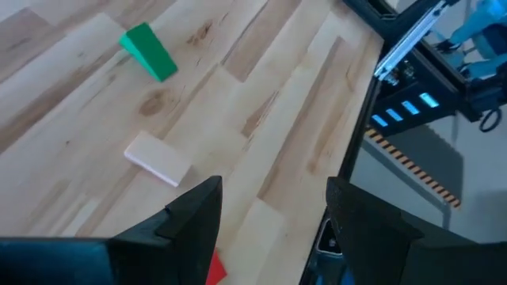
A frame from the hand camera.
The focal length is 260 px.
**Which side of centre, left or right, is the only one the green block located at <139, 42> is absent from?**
right

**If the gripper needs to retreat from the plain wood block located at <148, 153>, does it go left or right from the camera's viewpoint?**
right

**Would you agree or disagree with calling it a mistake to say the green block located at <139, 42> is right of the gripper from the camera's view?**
agree

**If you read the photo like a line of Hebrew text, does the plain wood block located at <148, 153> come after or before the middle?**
after

